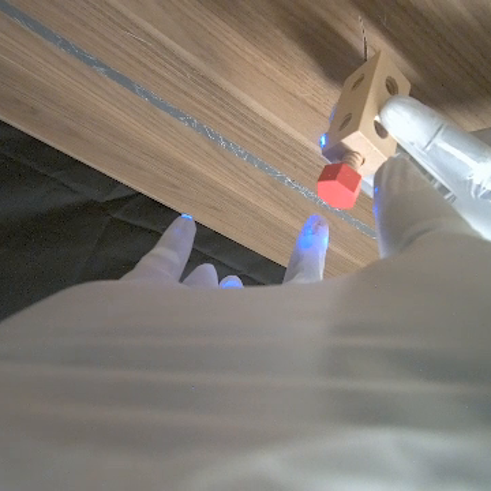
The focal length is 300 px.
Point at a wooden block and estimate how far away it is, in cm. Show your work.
Position in the image: (377, 82)
Opposite edges: (357, 153), (390, 56)
Span in pixels = sqrt((390 - 357)^2 + (153 - 56)^2) = 102 px
True span: about 5.8 cm
Distance = focal length * true span / span in pixels = 300 * 5.8 / 102 = 17.1 cm
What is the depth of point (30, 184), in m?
0.52
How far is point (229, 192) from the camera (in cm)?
49.9
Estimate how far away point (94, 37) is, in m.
0.32
